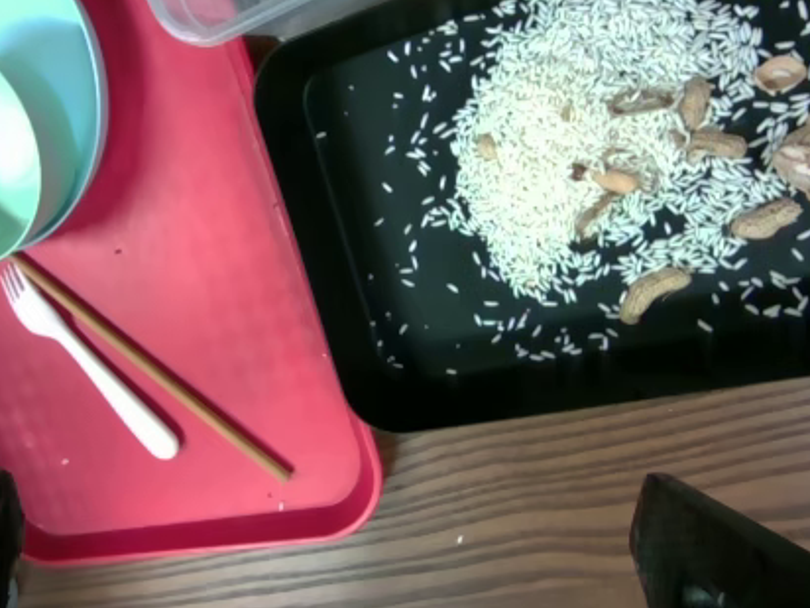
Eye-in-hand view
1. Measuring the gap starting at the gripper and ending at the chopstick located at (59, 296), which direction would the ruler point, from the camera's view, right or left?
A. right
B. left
B. left
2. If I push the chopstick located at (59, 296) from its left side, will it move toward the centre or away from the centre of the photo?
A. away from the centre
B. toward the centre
B. toward the centre
